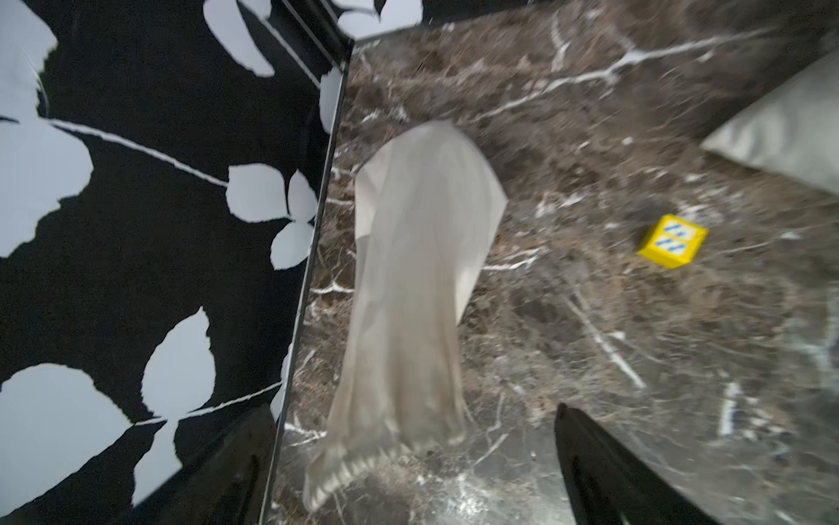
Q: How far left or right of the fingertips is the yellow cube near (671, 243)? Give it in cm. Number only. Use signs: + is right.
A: 20.8
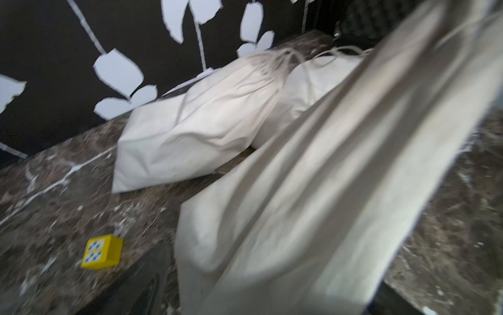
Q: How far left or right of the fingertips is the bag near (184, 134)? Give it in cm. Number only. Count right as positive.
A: -7.7
